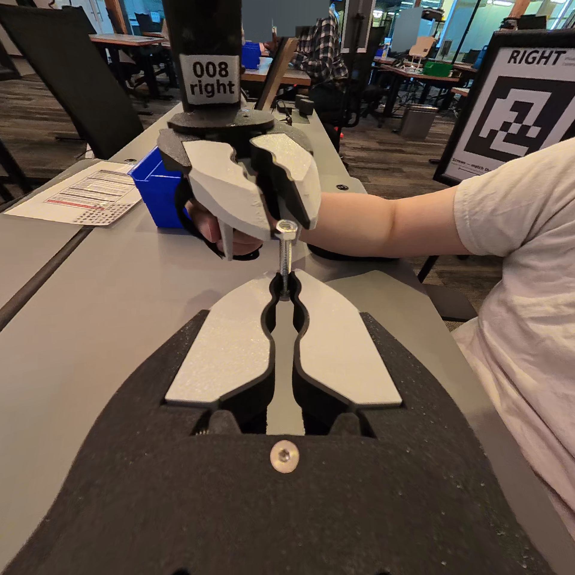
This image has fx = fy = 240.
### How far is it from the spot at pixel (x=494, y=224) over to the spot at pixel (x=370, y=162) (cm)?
301.4 cm

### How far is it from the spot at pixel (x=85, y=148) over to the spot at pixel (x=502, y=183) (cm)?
343.4 cm

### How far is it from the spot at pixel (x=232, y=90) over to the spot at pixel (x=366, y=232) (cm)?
25.5 cm

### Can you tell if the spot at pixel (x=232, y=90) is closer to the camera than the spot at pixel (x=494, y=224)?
yes

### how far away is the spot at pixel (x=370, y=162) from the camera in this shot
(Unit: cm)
286.4 cm

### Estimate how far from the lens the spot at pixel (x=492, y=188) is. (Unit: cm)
29.6 cm

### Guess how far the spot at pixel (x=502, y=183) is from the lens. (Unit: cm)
28.9 cm

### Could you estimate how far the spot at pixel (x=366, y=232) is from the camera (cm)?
36.7 cm

